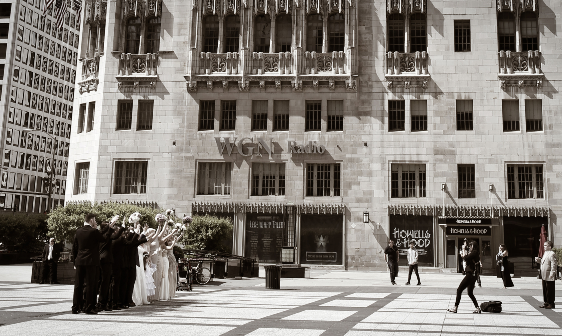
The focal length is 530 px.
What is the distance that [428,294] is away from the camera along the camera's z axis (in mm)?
19375

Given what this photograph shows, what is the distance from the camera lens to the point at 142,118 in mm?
39875

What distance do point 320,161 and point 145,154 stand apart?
1273cm

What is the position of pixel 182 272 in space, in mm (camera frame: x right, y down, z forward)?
(-4015, 4276, 21828)

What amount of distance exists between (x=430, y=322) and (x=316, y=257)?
2534 centimetres

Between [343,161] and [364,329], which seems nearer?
[364,329]

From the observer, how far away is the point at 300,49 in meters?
38.2

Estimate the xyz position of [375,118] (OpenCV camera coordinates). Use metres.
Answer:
(6.70, -3.51, 37.72)

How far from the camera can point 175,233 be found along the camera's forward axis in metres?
18.0

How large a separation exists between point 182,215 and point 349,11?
1886 cm

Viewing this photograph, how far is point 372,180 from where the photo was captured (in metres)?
36.9

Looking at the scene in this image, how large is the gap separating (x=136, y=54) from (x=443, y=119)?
75.7 feet

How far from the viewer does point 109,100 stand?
39969 mm

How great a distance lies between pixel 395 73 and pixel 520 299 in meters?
22.9

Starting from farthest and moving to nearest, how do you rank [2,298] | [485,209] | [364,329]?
[485,209], [2,298], [364,329]

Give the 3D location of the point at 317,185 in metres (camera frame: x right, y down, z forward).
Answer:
(2.57, 1.26, 37.69)

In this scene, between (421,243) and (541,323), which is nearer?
(541,323)

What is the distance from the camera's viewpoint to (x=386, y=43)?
38.3 meters

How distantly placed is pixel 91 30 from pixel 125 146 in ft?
34.1

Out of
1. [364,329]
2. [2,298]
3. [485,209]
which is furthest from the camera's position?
[485,209]

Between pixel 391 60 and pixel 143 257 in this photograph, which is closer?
pixel 143 257

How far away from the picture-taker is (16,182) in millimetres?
78875

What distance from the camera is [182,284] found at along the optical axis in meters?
20.2
